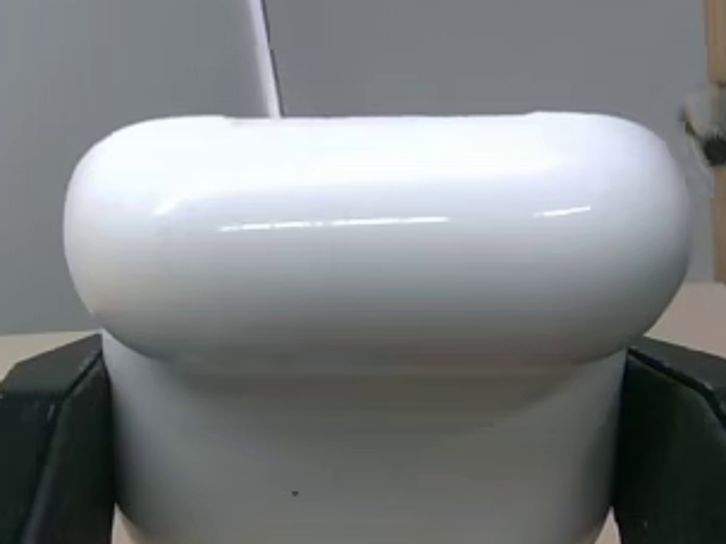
### Estimate how far from the lens the point at [419, 428] is.
a: 8 cm
b: 5 cm
a: 8 cm

### Estimate how far from the lens the point at [29, 535] is.
a: 6 cm
b: 43 cm
c: 22 cm
d: 12 cm
a: 6 cm

### Distance from the point at [419, 428] to the point at [29, 535], in cm? Round it.
4 cm

### Work out how far the point at [290, 215] is from the point at [459, 447].
a: 1 cm
b: 10 cm
c: 3 cm
d: 5 cm
c: 3 cm

### How long would a straight line from the point at [390, 492] to the point at [495, 204] be, in cm? Round it.
3 cm

### How far away from the viewer does the point at [495, 204] sit?
a: 14 cm
b: 7 cm
c: 30 cm
b: 7 cm

